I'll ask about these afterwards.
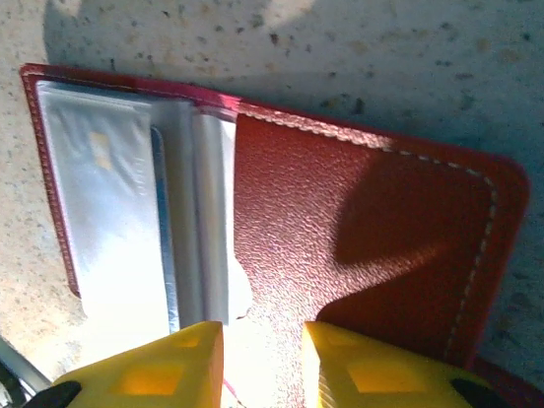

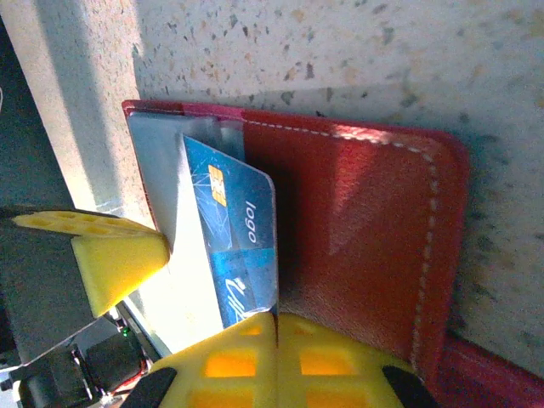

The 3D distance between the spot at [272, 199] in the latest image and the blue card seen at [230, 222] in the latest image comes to 2.5 centimeters.
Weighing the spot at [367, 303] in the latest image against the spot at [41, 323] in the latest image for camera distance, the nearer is the spot at [367, 303] in the latest image.
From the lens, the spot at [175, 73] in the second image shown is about 12.2 centimeters away.
